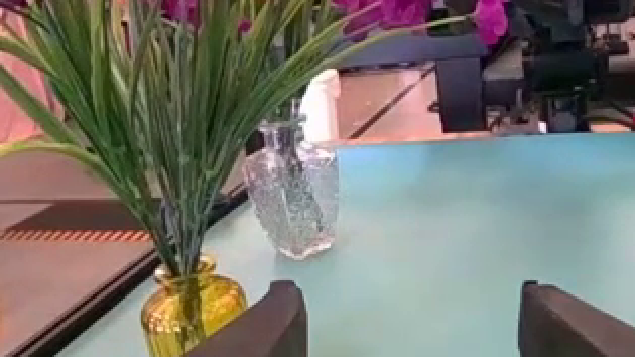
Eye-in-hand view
camera to the point at column 587, row 69 distance pls
68.7cm
distance from camera to the point at column 178, row 71?
33.0cm
If I'm looking through this camera, how far away is the point at column 619, row 67?
99.9cm
The point at column 408, row 337 is how far from the camera?
44.6cm
At what distance from the camera does the point at column 373, row 200 appear?
71.3cm
